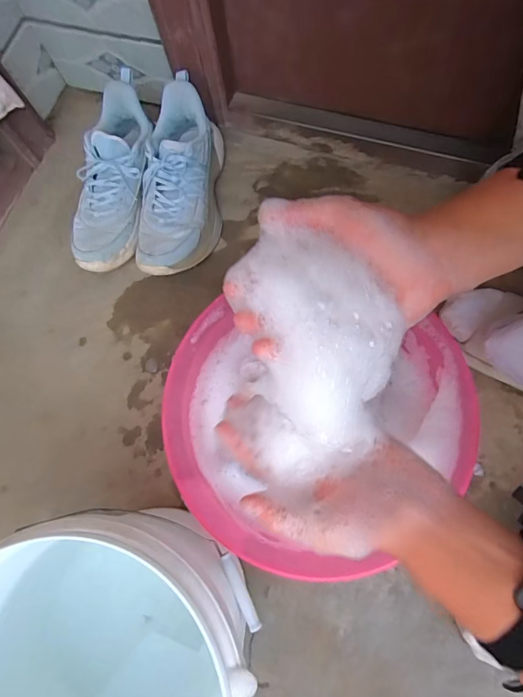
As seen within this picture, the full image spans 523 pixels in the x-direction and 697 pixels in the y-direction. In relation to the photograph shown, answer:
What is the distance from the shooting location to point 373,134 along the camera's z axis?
60.3 cm

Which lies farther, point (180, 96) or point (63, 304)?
point (63, 304)

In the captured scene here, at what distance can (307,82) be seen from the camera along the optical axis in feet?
1.932

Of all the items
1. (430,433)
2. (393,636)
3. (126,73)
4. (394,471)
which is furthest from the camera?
(126,73)

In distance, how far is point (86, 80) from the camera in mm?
698

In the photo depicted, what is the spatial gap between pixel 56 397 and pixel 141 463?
167 mm

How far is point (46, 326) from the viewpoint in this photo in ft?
2.030

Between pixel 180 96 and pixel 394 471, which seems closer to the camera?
pixel 394 471

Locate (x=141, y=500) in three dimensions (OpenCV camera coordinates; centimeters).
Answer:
(-16.1, 20.5, 53.2)

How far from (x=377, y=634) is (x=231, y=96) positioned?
2.647 ft

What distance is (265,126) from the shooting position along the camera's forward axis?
64.9cm

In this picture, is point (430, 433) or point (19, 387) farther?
point (19, 387)

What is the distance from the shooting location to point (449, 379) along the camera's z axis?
442mm

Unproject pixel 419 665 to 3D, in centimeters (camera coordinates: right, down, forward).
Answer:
(19.1, 38.3, 47.7)

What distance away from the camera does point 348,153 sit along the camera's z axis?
636 mm

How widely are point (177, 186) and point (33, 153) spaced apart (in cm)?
29.7

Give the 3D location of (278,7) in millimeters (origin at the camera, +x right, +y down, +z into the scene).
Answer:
(21, -438, 509)

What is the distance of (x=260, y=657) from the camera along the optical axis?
48.6 centimetres

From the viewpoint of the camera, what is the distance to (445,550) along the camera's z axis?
24.0cm

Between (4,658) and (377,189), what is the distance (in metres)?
0.761

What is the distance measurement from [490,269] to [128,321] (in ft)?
1.641

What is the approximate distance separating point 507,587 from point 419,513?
0.058 m

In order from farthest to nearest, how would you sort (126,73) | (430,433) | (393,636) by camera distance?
1. (126,73)
2. (393,636)
3. (430,433)
